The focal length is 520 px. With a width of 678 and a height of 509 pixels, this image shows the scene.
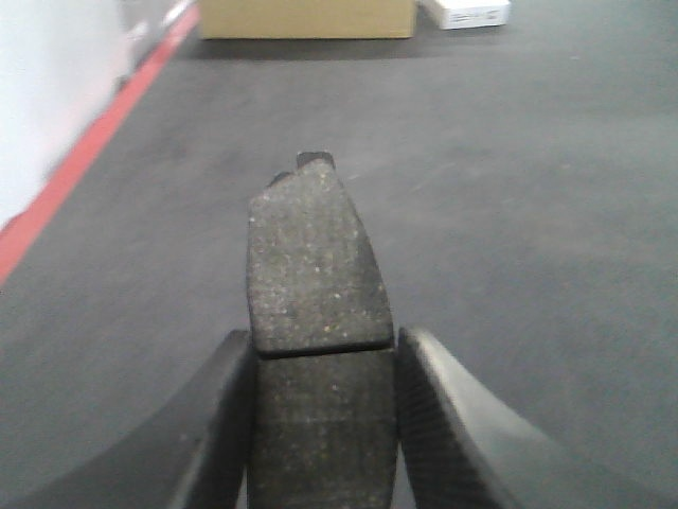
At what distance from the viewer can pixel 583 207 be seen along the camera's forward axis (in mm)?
601

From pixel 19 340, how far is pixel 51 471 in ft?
0.47

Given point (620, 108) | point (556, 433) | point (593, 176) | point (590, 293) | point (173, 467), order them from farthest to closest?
point (620, 108) > point (593, 176) > point (590, 293) > point (556, 433) > point (173, 467)

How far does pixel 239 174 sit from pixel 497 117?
1.306ft

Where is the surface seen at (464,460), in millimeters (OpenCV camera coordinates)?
(19, 32, 73)

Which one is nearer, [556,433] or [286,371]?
[286,371]

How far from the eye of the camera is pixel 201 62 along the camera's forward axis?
1.01 m

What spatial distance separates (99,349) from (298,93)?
56.0cm

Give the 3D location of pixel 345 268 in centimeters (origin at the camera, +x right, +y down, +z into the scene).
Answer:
(0.6, 1.1, 15.6)

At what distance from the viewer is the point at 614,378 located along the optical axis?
418 mm

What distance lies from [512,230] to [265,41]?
73.2 centimetres

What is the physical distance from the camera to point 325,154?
0.30 m

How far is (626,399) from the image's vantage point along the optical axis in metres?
0.40

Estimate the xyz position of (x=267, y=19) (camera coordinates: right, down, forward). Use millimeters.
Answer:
(-119, -435, 1070)

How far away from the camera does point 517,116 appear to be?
0.79 meters

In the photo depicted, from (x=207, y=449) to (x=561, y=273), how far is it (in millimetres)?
506

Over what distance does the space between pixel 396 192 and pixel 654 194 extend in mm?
299

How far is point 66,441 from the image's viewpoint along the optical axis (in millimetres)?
391

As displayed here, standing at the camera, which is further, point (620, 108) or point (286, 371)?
point (620, 108)

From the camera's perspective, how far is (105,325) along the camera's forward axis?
481 mm

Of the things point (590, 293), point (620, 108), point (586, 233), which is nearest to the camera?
point (590, 293)

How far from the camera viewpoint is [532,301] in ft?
1.59

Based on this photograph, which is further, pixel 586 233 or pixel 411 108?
pixel 411 108
